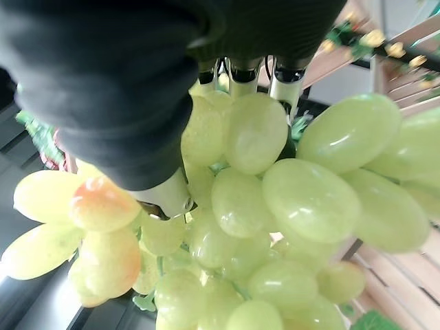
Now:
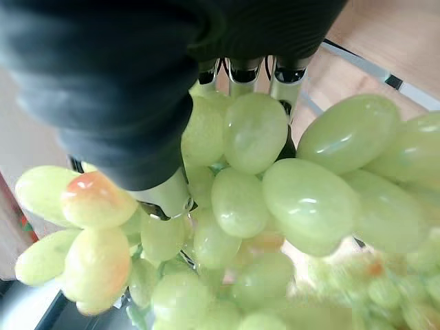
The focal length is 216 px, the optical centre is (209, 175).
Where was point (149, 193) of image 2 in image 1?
on the gripper
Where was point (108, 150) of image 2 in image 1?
on the gripper
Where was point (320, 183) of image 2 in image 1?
moved
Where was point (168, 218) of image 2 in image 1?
on the gripper
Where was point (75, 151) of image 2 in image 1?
on the gripper
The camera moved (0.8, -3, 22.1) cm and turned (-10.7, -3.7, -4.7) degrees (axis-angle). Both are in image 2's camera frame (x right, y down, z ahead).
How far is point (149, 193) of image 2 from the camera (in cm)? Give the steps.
Same point in image 1: it moves with the camera, so can't triangulate
Depth ~ 7.5 cm
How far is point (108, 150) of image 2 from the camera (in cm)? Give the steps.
Same point in image 1: it moves with the camera, so can't triangulate
Depth ~ 5.7 cm
